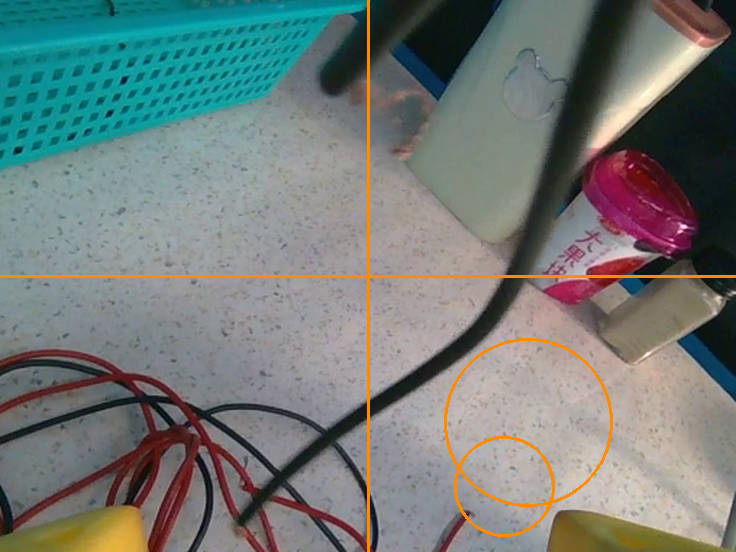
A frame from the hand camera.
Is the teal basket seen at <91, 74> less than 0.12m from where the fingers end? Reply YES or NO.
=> NO
